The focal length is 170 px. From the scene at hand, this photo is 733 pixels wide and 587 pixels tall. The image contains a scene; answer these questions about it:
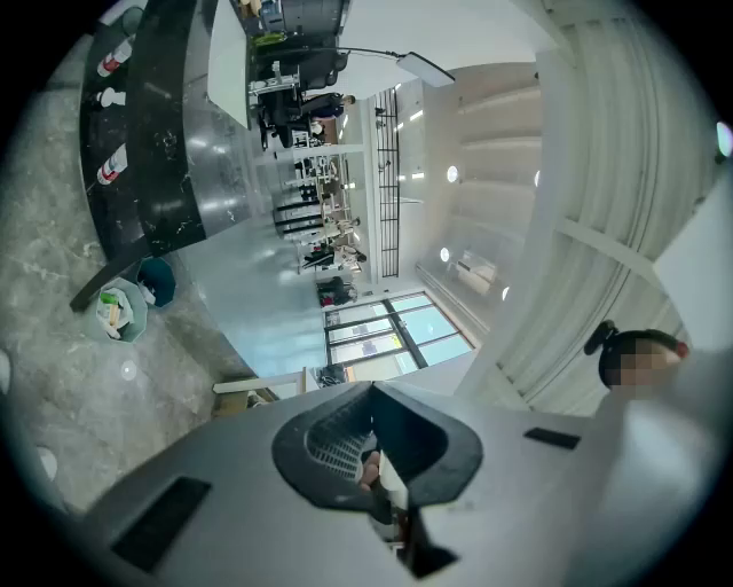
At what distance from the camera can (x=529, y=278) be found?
1.29 meters

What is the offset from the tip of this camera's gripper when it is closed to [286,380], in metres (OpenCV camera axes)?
(-0.579, 0.526, 0.943)

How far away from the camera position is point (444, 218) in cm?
678.3

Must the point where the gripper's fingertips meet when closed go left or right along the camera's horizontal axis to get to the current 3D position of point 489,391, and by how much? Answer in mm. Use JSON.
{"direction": "right", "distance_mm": 1680}

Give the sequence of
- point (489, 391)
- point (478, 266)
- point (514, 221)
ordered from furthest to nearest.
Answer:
point (478, 266) > point (514, 221) > point (489, 391)

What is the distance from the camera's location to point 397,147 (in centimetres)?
513.2

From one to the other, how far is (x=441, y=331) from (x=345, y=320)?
11.466ft

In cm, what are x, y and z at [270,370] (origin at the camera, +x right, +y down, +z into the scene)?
(-98.1, 74.4, 149.6)

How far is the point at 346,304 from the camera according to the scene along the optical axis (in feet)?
23.05

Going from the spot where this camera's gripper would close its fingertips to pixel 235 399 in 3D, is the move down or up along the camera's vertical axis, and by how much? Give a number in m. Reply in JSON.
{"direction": "down", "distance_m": 0.694}

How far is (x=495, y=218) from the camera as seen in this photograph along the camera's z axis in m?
4.55

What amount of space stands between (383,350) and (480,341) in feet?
10.19

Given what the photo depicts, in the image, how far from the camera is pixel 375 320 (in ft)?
20.72

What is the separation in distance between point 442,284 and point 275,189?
248.72 inches

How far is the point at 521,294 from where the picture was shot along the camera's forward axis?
1420mm

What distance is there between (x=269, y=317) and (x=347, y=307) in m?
5.15

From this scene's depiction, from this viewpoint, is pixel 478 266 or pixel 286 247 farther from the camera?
pixel 478 266

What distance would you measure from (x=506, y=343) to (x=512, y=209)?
4.57 meters

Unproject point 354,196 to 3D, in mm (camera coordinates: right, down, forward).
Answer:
(-649, -4181, 6650)

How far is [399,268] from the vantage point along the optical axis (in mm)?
7993

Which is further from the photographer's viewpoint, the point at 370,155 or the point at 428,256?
the point at 428,256

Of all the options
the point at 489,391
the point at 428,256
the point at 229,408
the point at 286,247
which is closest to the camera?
the point at 229,408

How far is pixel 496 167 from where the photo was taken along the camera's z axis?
399.7 cm

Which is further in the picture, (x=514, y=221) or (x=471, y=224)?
(x=471, y=224)

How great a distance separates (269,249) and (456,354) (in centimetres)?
545.6

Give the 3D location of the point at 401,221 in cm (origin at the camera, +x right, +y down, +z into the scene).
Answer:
(131.5, -310.1, 681.9)

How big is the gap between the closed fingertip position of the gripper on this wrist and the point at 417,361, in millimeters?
5272
